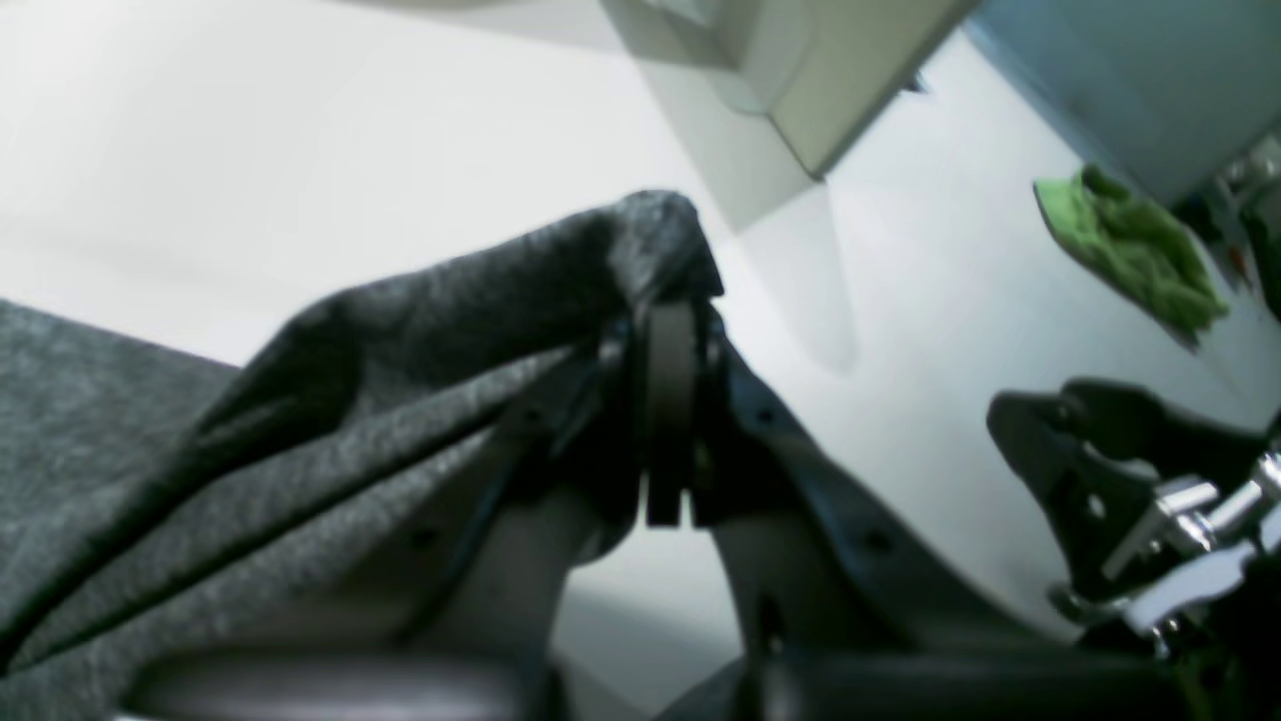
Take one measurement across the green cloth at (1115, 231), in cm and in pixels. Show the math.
Real size ≈ 27.7 cm
Opposite edges: (1048, 179), (1222, 314)
Size in the image = √((1222 − 1048)² + (314 − 179)²) = 220 px
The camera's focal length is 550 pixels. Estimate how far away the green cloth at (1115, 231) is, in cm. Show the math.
Depth = focal length × real size ÷ size in the image = 550 × 27.7 ÷ 220 = 69.2 cm
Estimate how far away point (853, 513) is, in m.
0.067
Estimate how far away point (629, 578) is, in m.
0.277
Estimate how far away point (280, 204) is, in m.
0.315
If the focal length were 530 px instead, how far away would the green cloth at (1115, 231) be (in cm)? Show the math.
Depth = focal length × real size ÷ size in the image = 530 × 27.7 ÷ 220 = 66.7 cm
